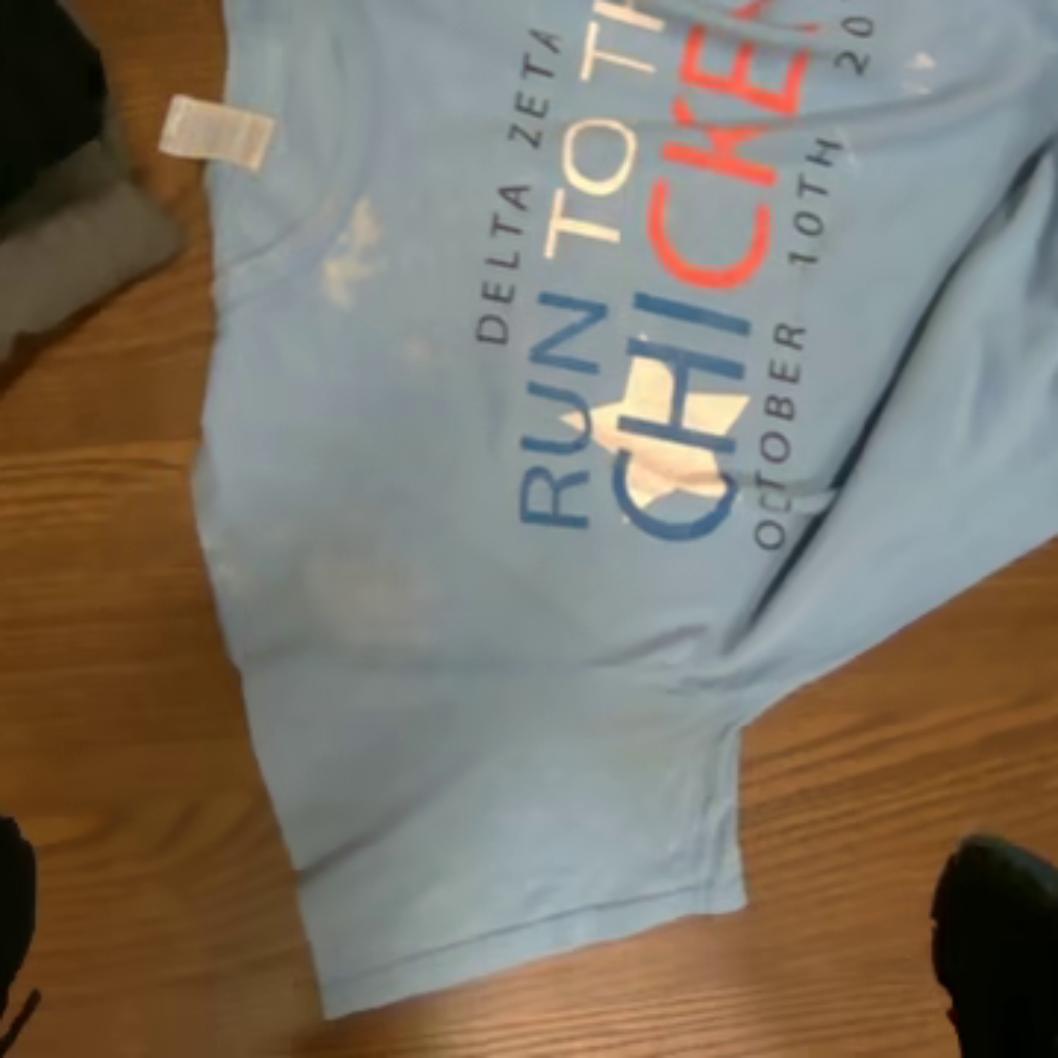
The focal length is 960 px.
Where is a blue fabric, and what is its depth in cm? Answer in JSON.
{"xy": [706, 289], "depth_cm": 43.8}
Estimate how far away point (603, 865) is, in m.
0.441
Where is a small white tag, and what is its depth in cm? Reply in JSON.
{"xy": [216, 133], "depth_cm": 41.9}
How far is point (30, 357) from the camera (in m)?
0.417
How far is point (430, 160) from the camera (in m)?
0.427
